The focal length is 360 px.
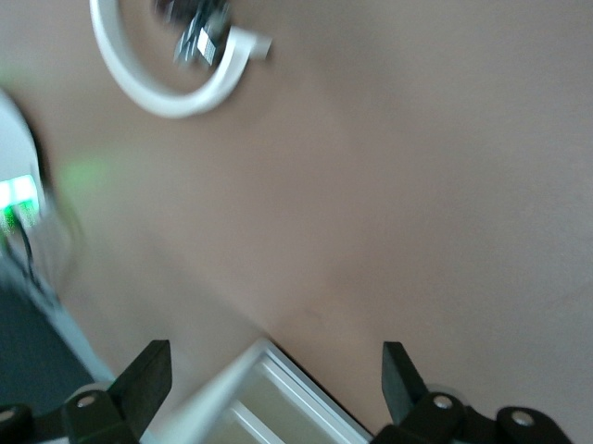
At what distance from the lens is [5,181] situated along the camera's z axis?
45.9cm

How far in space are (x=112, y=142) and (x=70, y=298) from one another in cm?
33.7

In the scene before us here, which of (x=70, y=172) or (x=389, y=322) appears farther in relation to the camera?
(x=70, y=172)

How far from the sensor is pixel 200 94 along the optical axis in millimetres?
313

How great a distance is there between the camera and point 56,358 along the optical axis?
2.291ft

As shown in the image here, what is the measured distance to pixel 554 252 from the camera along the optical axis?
0.27m

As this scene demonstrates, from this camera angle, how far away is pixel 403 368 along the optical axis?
0.13m

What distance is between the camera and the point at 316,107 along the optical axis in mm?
300

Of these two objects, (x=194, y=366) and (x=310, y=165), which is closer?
(x=310, y=165)

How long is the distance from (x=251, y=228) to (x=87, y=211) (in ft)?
0.86

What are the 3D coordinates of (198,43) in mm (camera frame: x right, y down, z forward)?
(-85, -153, 299)

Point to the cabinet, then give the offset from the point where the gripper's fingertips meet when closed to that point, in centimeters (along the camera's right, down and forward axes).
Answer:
(269, 407), offset (-2.4, 14.3, 24.0)

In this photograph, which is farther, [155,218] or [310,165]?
[155,218]

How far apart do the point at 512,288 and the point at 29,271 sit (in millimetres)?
727

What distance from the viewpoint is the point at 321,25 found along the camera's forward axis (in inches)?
10.69

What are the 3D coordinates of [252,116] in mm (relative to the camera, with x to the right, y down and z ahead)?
(-43, -100, 327)

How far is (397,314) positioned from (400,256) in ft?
0.22

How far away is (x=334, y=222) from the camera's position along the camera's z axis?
33.8cm
